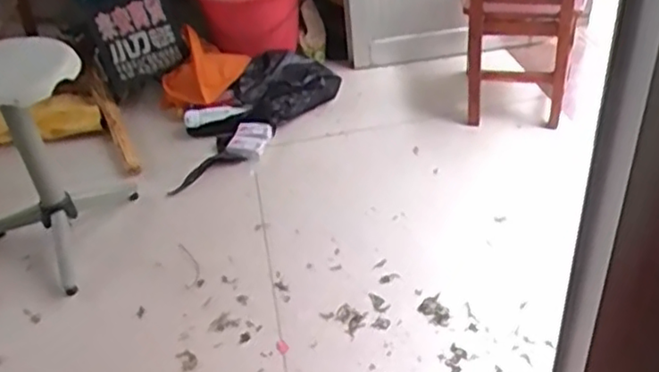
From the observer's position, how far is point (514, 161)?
5.346 ft

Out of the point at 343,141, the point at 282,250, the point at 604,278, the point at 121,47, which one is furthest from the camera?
the point at 121,47

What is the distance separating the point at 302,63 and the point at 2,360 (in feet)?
3.713

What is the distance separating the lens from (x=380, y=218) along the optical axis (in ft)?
4.900

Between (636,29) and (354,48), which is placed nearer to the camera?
(636,29)

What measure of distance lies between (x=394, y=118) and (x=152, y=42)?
0.777m

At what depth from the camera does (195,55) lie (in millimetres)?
2045

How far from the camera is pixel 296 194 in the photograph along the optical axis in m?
1.630

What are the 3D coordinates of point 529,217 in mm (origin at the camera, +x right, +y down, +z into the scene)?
(432, 69, 1455)

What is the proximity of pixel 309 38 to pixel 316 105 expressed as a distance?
0.344 m

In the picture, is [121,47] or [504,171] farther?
[121,47]

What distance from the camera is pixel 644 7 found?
53.9 cm

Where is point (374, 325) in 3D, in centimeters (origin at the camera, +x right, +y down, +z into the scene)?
(8.4, 26.1, 125.6)

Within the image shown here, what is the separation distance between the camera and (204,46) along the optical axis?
206.0cm

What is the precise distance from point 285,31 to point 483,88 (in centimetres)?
64.8

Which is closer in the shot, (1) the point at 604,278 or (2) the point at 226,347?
(1) the point at 604,278

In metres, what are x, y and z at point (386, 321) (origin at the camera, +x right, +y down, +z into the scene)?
(0.106, 0.254, 1.260)

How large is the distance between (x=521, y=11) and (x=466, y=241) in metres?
0.652

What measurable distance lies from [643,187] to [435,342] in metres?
0.645

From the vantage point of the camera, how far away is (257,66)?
1.969 m

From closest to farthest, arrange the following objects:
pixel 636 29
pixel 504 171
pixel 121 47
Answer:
pixel 636 29, pixel 504 171, pixel 121 47

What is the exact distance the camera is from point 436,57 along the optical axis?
6.848 ft

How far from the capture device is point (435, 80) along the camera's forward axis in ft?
6.297
